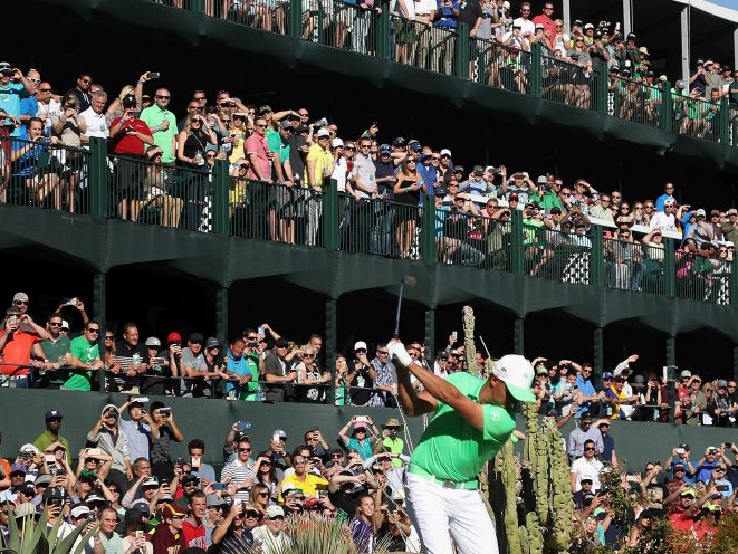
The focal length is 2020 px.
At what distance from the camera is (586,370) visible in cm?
3193

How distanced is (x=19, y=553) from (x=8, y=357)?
29.1 feet

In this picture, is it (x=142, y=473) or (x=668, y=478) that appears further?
(x=668, y=478)

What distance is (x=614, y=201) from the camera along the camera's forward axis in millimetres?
36306

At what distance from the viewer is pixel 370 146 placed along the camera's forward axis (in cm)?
3069

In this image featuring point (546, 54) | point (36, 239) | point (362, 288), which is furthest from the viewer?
point (546, 54)

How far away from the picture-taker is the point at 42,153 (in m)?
25.5

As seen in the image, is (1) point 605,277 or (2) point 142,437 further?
(1) point 605,277

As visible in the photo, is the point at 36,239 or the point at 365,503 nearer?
the point at 365,503

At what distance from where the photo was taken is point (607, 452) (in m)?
28.6

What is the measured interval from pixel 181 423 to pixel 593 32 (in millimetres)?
16237

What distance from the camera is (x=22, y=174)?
25441mm

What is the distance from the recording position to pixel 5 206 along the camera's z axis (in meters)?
25.2

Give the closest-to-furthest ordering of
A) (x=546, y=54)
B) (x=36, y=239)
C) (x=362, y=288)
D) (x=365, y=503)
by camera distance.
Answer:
(x=365, y=503)
(x=36, y=239)
(x=362, y=288)
(x=546, y=54)

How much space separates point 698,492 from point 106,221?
8.32 meters

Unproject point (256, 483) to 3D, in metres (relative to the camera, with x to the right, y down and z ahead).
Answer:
(-1.19, 2.19, 21.59)

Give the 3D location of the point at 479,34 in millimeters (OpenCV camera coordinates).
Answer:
(1940, -4267, 35491)

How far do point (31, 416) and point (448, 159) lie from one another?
10.3 metres

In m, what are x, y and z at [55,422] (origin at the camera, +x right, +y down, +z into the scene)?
(-3.39, 1.57, 22.10)

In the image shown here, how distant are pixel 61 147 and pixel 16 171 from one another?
0.65m

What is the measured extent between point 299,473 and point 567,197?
1423 cm

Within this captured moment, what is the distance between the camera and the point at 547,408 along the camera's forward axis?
97.7 ft

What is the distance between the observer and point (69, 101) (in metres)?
26.5
